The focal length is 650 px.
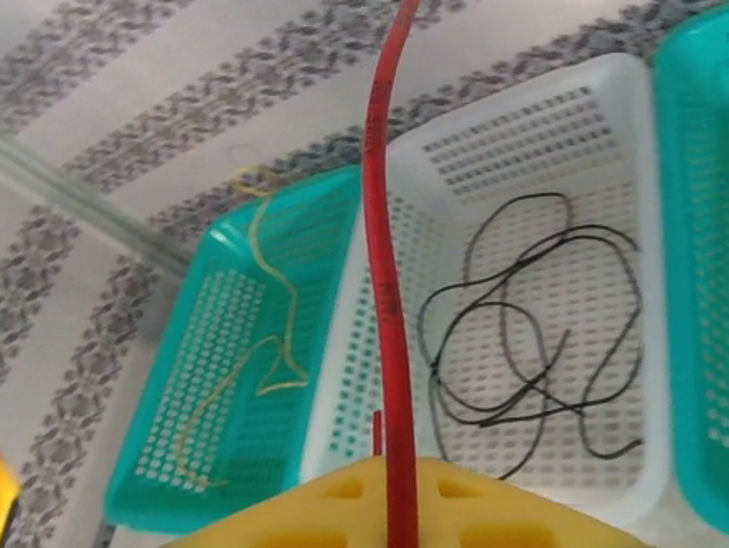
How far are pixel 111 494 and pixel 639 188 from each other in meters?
0.547

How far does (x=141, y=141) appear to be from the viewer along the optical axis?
30.85 inches

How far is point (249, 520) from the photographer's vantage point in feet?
0.241

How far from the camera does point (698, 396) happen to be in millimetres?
326

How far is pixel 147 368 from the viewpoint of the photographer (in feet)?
3.110

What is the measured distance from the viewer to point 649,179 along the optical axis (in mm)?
407

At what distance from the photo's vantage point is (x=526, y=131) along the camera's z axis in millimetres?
554

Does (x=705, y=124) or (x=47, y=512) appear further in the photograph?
(x=47, y=512)

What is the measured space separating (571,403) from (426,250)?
0.207 meters

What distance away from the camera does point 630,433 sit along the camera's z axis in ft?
1.439

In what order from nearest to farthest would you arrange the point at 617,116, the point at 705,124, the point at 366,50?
1. the point at 705,124
2. the point at 617,116
3. the point at 366,50

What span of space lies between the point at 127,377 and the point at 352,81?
0.544 m

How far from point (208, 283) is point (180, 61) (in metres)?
0.251

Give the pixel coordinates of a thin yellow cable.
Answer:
(248, 355)

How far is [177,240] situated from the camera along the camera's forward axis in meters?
0.974

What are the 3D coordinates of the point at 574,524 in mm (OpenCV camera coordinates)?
(23, 27, 71)

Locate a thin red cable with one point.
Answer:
(376,172)

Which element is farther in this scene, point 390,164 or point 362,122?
point 362,122

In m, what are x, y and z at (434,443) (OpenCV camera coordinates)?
(0.058, 0.139, 0.540)
